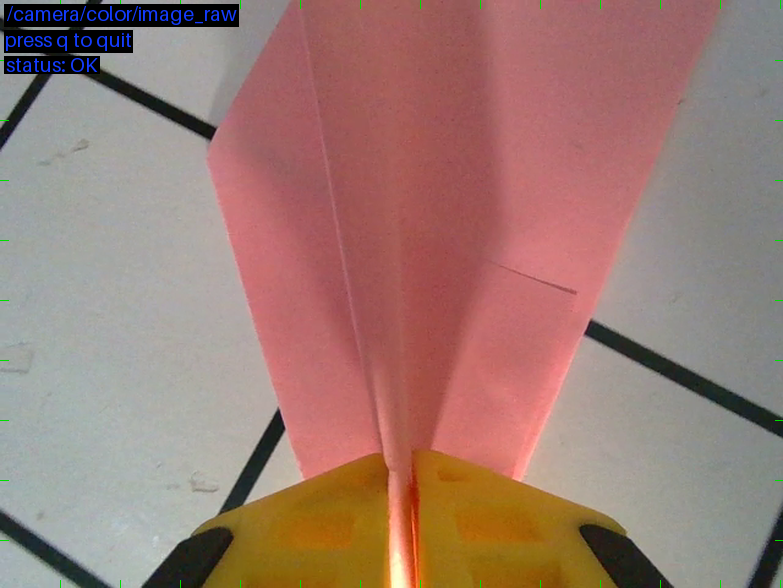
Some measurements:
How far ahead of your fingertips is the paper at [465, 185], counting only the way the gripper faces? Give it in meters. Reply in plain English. To be level with the paper at [465, 185], the gripper must still advance 0.040 meters.
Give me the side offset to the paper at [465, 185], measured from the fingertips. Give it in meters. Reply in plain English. Measured left/right from the fingertips, the paper at [465, 185] sits 0.014 meters right.
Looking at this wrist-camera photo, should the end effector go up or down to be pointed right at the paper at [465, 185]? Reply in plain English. As shown by the wrist cam, the gripper reaches the paper at [465, 185] in aim by moving up.
